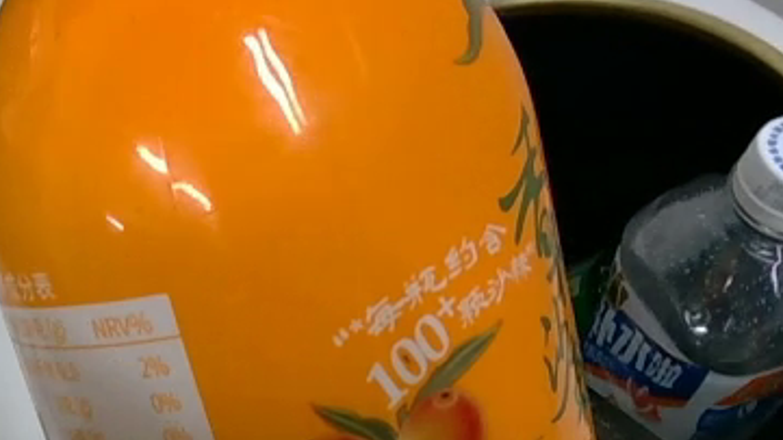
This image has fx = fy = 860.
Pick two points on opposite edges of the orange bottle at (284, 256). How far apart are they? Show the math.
True size ≈ 5.8 cm
Edges: (5, 308), (549, 208)
Size in the image = √((549 - 5)² + (308 - 208)²) = 553 px
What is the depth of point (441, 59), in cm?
8.4
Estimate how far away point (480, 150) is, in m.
0.085
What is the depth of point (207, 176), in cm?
7.6
